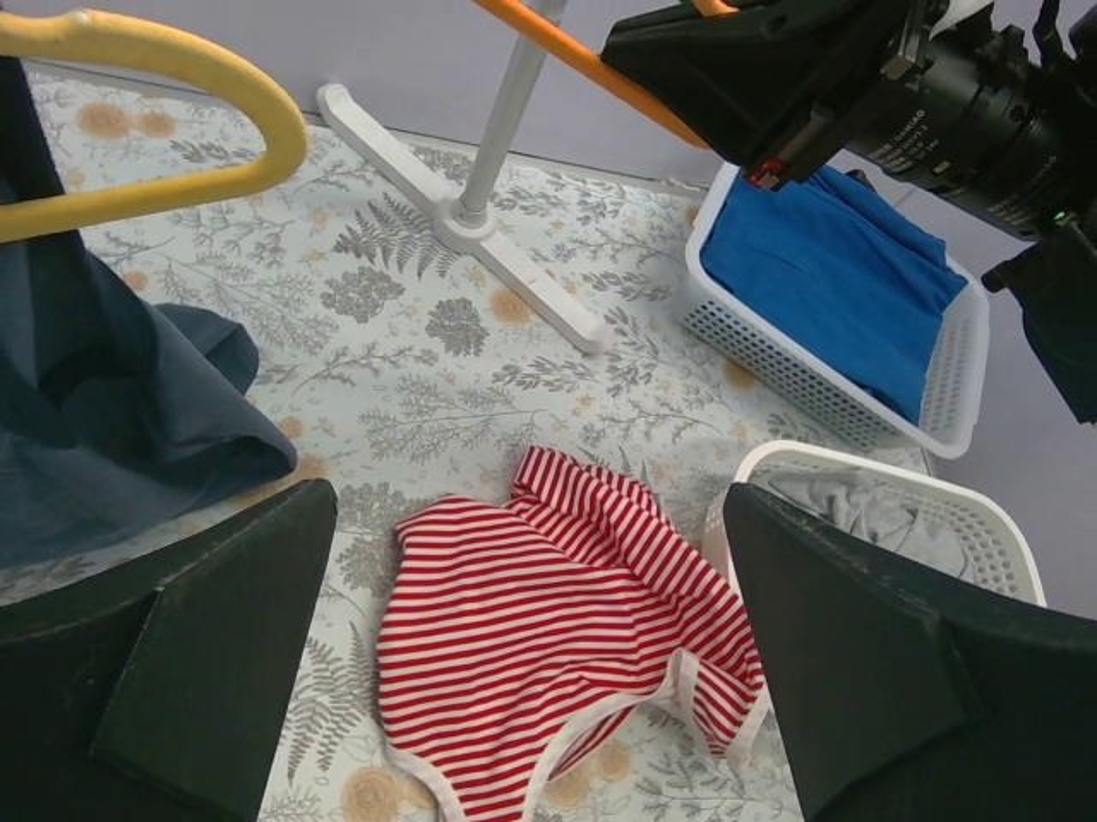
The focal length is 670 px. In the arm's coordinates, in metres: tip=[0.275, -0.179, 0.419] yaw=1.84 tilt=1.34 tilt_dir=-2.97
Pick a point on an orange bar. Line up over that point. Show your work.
Orange bar: pixel (664, 115)
Going straight down, the gripper lands at: (320, 661)
Offset right in the image ≈ 0.087 m
Offset up in the image ≈ 0.218 m
Image right, in the arm's axes = (cos(yaw), sin(yaw)) = (cos(1.84), sin(1.84)) = (-0.266, 0.964)
Image up, in the arm's axes = (-sin(yaw), cos(yaw)) = (-0.964, -0.266)
Move = offset right × image right + offset up × image up = 0.087 × (-0.266, 0.964) + 0.218 × (-0.964, -0.266) = (-0.233, 0.026) m
Target = tip + move = (0.275, -0.179) + (-0.233, 0.026) = (0.042, -0.153) m
Length of the move = √((-0.233)² + 0.026²) = 0.234 m
Lined up already (within 0.02 m)? 0.234 ≥ 0.02, so no
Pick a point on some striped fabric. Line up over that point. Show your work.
Striped fabric: pixel (557, 608)
Going straight down, the gripper lands at: (320, 661)
Offset right in the image ≈ 0.159 m
Offset up in the image ≈ 0.040 m
Image right, in the arm's axes = (cos(yaw), sin(yaw)) = (cos(1.84), sin(1.84)) = (-0.266, 0.964)
Image up, in the arm's axes = (-sin(yaw), cos(yaw)) = (-0.964, -0.266)
Move = offset right × image right + offset up × image up = 0.159 × (-0.266, 0.964) + 0.040 × (-0.964, -0.266) = (-0.081, 0.143) m
Target = tip + move = (0.275, -0.179) + (-0.081, 0.143) = (0.194, -0.036) m
Length of the move = √((-0.081)² + 0.143²) = 0.164 m
Lined up already (within 0.02 m)? 0.164 ≥ 0.02, so no
